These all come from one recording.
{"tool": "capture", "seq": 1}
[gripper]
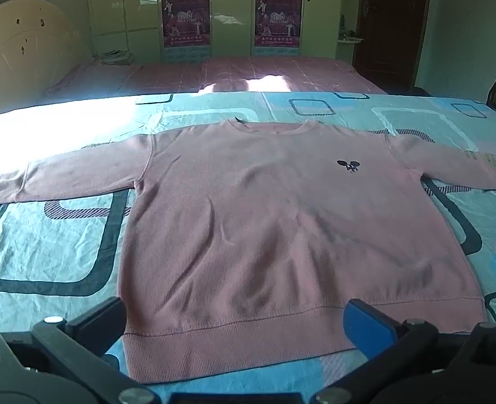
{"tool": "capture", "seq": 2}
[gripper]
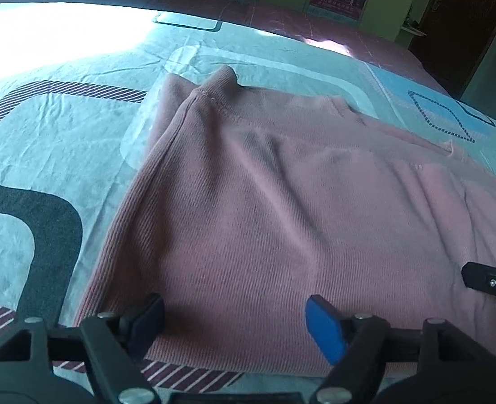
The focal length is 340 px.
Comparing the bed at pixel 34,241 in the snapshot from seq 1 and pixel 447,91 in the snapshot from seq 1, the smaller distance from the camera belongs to the bed at pixel 34,241 in the snapshot from seq 1.
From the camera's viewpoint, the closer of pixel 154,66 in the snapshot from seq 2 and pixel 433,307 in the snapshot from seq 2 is pixel 433,307 in the snapshot from seq 2.
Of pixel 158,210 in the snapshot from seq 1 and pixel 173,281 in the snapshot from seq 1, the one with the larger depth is pixel 158,210 in the snapshot from seq 1.
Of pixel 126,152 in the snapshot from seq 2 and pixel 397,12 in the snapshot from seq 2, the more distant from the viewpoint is pixel 397,12 in the snapshot from seq 2.
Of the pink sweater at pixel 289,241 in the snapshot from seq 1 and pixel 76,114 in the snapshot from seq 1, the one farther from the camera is pixel 76,114 in the snapshot from seq 1.
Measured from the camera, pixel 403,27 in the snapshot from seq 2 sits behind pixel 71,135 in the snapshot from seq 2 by 2.029 meters.
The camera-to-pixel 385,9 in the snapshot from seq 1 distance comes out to 2.903 meters.
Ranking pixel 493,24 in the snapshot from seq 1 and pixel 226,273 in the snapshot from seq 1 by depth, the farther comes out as pixel 493,24 in the snapshot from seq 1.
